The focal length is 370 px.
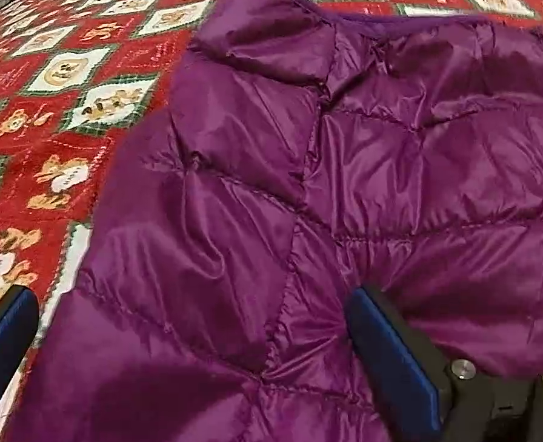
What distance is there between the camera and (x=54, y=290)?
15.3 centimetres

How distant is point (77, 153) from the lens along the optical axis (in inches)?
8.78

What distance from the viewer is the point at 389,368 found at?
83 millimetres

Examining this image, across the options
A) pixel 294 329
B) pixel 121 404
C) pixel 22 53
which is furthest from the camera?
pixel 22 53

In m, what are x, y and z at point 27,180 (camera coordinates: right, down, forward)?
(-0.161, -0.025, 0.210)

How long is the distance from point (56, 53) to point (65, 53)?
0.015 metres

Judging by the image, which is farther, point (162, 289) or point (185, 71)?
point (185, 71)

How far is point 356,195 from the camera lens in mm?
129

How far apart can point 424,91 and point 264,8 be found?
0.084m

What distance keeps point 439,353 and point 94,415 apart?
0.085m

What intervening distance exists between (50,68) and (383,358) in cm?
41.6

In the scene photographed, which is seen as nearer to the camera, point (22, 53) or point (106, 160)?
point (106, 160)

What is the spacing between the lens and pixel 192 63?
0.474ft

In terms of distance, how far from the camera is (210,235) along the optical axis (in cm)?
10.6

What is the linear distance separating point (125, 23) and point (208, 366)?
44.2 centimetres

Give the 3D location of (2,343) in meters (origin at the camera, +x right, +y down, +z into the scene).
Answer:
(-0.064, 0.033, 0.071)

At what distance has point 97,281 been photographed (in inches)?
3.74

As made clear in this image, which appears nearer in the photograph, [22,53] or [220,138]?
[220,138]

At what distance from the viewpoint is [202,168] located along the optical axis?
11.8cm

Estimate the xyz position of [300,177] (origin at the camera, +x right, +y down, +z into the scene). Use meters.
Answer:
(0.010, -0.015, 0.128)

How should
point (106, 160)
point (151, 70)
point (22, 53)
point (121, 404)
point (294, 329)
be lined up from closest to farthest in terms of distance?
point (121, 404) < point (294, 329) < point (106, 160) < point (151, 70) < point (22, 53)

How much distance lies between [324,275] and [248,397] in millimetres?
42

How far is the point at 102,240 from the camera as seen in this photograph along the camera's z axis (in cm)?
10.0
